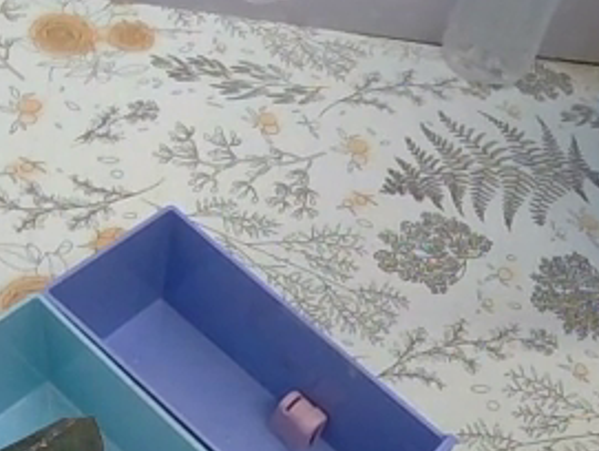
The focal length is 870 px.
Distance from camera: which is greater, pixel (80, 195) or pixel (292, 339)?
Pixel (80, 195)
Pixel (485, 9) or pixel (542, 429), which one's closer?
Pixel (542, 429)
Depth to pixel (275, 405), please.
421 mm
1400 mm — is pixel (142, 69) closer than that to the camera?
Yep
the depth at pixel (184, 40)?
583 mm
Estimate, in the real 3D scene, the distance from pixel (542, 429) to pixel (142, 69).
324 mm
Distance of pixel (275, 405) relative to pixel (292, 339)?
50 mm
